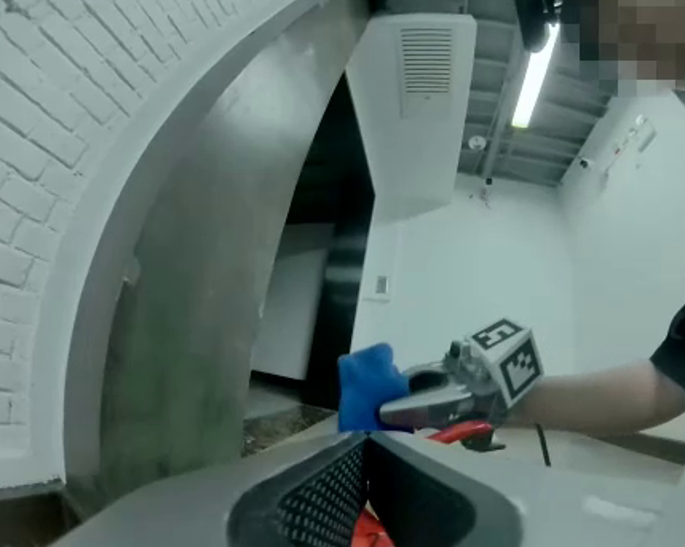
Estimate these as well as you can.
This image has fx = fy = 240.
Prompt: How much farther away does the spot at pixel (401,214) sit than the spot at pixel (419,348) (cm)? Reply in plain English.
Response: 70 centimeters.

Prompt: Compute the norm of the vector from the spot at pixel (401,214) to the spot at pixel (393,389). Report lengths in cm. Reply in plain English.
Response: Close to 301 centimeters.

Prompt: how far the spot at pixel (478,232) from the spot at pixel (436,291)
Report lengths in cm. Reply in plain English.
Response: Close to 94 centimeters.

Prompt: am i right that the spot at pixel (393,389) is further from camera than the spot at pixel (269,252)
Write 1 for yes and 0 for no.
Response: 0

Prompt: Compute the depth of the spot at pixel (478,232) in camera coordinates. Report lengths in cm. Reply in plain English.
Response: I'd say 266 centimeters.

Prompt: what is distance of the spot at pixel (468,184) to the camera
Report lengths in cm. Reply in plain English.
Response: I'd estimate 297 centimeters.

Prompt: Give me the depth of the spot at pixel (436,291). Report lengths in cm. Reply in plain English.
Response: The spot at pixel (436,291) sits about 252 centimeters away.

